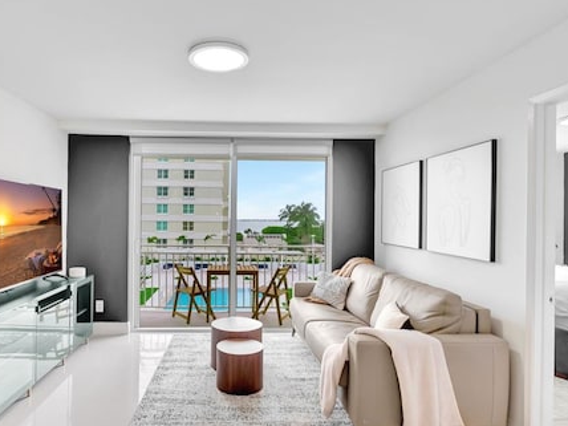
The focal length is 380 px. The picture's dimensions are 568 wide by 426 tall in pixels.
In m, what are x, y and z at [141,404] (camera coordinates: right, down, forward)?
(-1.07, 1.42, 2.67)

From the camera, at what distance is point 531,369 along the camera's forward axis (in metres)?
2.42

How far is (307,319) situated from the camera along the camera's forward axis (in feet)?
12.1

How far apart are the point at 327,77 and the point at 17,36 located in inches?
81.7

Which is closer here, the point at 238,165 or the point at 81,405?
the point at 81,405

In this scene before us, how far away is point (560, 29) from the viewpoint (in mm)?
2241

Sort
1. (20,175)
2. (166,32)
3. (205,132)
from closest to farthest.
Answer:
1. (166,32)
2. (20,175)
3. (205,132)

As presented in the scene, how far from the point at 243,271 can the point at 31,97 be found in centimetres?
299

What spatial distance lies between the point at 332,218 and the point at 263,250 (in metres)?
1.03

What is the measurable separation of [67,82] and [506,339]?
12.0 ft

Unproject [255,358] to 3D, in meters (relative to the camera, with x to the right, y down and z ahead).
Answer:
(-0.24, 1.14, 2.91)

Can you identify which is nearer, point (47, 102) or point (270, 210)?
point (47, 102)

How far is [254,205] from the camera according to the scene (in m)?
4.70

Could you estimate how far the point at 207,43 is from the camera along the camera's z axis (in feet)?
7.33

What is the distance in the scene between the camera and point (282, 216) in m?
4.82

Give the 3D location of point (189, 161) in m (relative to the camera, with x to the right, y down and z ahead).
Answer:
(-1.20, -0.64, 4.58)

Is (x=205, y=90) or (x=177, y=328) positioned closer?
(x=205, y=90)

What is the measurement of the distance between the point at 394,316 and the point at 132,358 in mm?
2527

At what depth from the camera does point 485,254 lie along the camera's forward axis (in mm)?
2768

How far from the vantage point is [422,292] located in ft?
9.71

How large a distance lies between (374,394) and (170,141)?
134 inches

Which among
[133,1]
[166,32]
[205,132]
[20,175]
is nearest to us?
[133,1]

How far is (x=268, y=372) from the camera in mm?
3368
